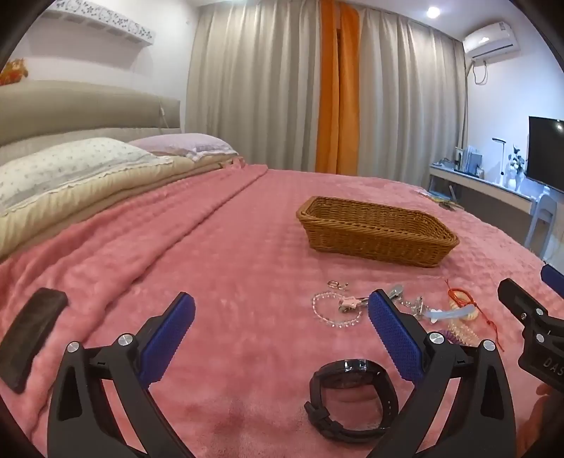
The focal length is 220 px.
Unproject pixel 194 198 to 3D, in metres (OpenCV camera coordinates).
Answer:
(-0.255, -0.100, 0.591)

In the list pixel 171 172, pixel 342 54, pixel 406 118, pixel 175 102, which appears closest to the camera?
pixel 171 172

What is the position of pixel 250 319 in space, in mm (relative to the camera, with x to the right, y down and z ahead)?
(-32, 89, 208)

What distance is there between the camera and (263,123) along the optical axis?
1896 millimetres

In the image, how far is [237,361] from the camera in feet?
0.519

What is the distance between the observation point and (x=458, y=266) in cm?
30.6

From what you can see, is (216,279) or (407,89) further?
(407,89)

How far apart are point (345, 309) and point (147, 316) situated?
22.0 centimetres

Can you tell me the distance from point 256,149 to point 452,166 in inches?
81.31

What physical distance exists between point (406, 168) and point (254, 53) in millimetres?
1966

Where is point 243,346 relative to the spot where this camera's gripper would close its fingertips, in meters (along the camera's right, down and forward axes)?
(-0.035, 0.067, 0.044)

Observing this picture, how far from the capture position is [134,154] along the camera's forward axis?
0.521m

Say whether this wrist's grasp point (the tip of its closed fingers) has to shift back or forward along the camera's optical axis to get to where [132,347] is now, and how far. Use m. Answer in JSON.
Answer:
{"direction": "back", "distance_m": 0.074}

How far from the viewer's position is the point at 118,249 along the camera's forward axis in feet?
0.937

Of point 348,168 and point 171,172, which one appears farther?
point 348,168

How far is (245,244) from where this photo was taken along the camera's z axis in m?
0.371

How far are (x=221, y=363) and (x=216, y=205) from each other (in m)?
0.455

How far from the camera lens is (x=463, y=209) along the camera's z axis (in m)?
0.823

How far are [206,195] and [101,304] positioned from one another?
1.630 ft

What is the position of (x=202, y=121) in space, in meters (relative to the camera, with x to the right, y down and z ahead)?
(-0.836, -1.167, 1.953)

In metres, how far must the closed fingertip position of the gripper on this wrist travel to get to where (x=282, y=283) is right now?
0.145

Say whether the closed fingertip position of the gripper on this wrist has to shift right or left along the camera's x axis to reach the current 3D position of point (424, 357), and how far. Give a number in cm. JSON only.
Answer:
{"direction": "right", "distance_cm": 5.1}

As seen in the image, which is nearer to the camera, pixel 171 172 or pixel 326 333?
pixel 326 333

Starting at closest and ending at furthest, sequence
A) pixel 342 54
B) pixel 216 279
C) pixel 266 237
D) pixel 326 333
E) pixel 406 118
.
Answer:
pixel 326 333 → pixel 216 279 → pixel 266 237 → pixel 342 54 → pixel 406 118

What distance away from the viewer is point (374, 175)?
2.003 meters

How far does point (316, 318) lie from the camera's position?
21.5 cm

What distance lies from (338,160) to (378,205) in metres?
1.687
